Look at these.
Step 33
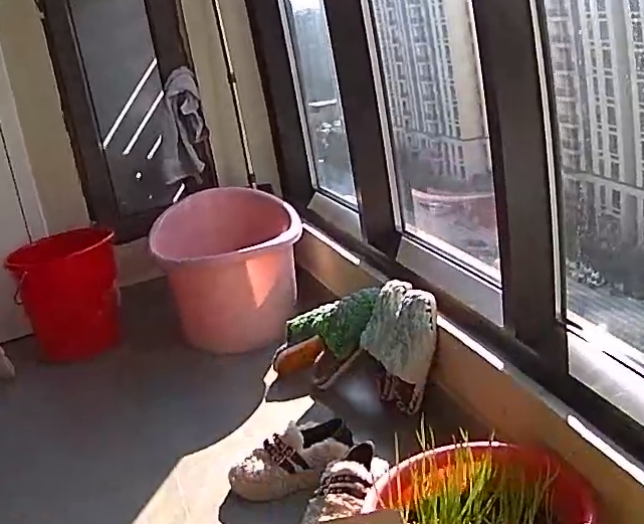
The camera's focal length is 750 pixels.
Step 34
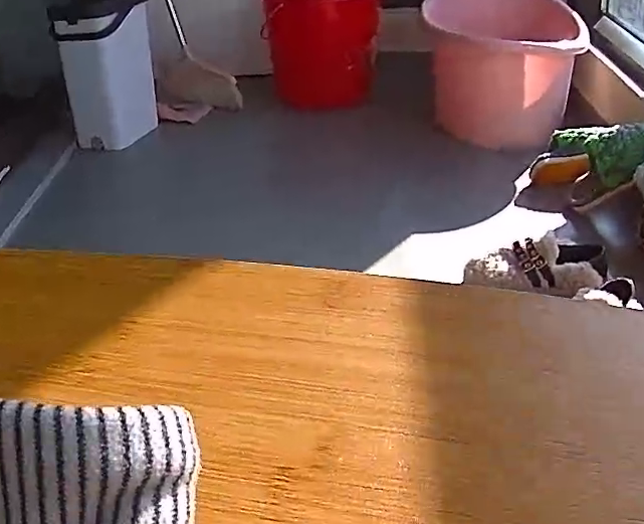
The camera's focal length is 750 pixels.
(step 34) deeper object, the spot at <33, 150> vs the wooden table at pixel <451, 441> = spot at <33, 150>
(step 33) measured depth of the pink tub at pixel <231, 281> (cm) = 190
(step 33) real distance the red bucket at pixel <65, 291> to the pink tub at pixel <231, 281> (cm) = 51
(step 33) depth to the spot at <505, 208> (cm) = 121
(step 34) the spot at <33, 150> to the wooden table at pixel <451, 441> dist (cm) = 181
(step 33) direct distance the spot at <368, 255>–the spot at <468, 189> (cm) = 44
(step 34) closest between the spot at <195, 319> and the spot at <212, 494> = spot at <212, 494>
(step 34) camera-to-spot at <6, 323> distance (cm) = 29
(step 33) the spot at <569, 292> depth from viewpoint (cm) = 123
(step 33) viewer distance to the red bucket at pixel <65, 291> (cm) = 203
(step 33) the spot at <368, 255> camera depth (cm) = 187
